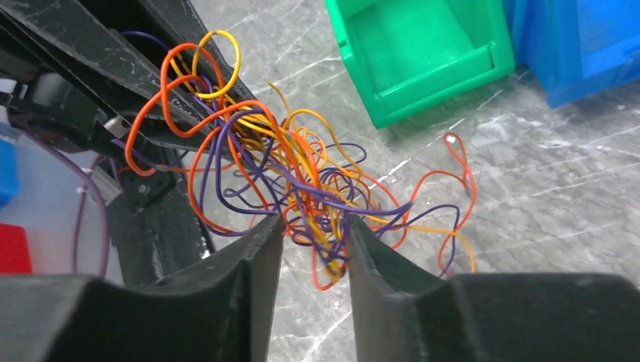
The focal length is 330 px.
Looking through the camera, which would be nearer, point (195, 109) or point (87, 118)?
point (195, 109)

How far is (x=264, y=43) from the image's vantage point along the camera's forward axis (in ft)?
1.399

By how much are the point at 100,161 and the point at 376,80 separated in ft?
1.371

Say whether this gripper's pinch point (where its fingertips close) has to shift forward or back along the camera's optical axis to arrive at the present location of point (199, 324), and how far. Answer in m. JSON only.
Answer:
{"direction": "back", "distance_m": 0.096}

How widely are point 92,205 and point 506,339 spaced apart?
0.543 metres

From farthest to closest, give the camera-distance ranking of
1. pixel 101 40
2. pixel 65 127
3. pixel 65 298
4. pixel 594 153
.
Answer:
pixel 65 127 > pixel 594 153 > pixel 101 40 > pixel 65 298

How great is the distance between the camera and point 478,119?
0.932 ft

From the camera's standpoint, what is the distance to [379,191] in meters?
0.298

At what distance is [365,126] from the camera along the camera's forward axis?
0.326 m

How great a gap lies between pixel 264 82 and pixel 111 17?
0.261 m

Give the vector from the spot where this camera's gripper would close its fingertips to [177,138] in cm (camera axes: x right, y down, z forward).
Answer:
(-7.5, -4.1, 2.8)

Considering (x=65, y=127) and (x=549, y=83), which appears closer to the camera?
(x=549, y=83)

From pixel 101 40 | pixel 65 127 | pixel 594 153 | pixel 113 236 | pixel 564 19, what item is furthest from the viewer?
pixel 113 236

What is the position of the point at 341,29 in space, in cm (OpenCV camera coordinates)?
(1.3, -12.6, 27.3)

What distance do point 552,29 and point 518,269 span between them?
0.163 m

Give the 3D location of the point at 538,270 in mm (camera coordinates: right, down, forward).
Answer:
(152, 65, 232)

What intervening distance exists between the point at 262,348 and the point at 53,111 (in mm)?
354

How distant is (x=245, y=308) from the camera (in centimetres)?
8.2

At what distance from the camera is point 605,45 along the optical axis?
10.28 inches

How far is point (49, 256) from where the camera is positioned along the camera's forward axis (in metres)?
0.456

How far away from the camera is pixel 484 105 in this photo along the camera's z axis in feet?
0.937

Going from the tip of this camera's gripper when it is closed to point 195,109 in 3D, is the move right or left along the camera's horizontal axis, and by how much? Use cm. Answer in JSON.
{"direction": "left", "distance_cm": 5.1}

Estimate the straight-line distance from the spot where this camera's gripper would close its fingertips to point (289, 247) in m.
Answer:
0.175

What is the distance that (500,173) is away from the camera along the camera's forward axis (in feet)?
0.862

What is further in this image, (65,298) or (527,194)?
(527,194)

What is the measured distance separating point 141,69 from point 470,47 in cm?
28.4

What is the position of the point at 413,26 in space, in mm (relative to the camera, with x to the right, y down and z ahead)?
(92, -159, 340)
